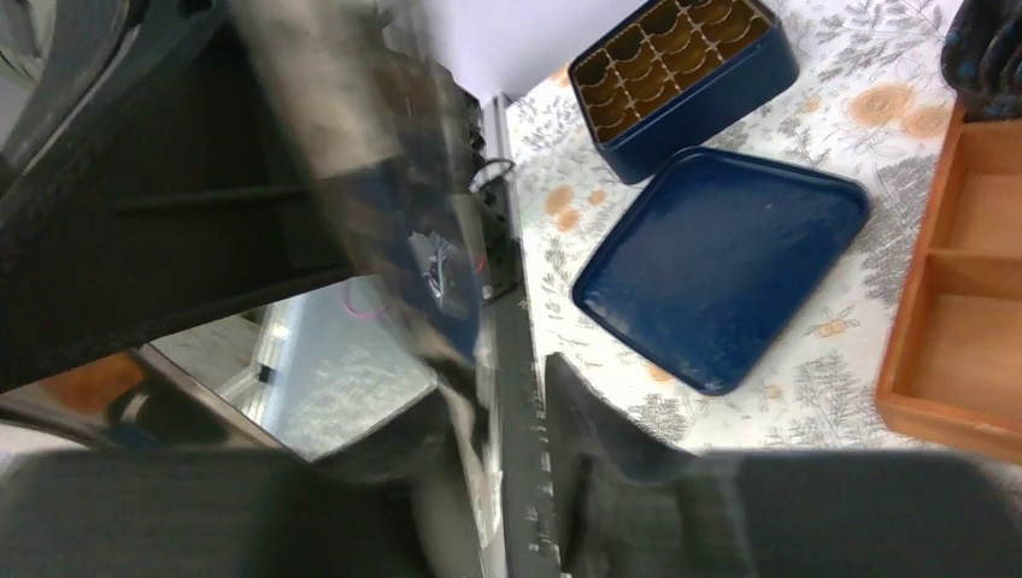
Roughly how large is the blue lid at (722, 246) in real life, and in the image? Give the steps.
Real size ~ 19.0 cm
Opposite edges: (640, 352), (787, 164)
Apparent size = sqrt((787 - 640)**2 + (352 - 164)**2) = 239 px
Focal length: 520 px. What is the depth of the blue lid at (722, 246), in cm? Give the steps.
Distance from the camera = focal length * real size / apparent size = 520 * 19.0 / 239 = 41.3 cm
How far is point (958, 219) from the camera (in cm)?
31.4
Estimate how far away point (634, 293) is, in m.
0.45
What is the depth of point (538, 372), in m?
0.48
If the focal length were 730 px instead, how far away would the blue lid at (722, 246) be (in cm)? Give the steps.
Distance from the camera = focal length * real size / apparent size = 730 * 19.0 / 239 = 58.0 cm
